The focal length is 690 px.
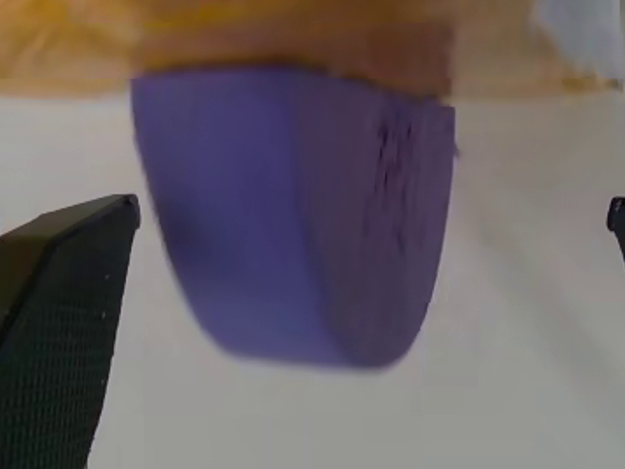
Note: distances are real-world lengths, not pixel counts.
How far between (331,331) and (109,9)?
0.048 m

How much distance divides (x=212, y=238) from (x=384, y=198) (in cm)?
3.0

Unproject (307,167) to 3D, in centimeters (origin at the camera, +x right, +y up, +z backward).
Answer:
(-0.1, 0.8, -8.1)

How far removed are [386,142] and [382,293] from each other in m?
0.023

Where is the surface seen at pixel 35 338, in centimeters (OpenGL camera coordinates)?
(-2.8, -1.0, -7.0)

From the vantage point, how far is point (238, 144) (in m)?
0.081

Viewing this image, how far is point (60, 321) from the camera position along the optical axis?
7.5cm

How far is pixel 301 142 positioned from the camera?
3.16 inches

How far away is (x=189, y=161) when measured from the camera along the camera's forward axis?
84mm

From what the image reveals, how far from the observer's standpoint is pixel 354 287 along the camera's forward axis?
9.6 cm

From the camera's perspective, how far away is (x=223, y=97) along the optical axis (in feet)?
0.260

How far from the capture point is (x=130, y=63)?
0.285 ft

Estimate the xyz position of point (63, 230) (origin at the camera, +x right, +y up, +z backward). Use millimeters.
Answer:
(-28, 1, -78)

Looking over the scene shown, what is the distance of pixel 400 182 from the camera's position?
0.112m

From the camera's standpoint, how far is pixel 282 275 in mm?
87

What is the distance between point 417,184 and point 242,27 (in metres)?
0.054
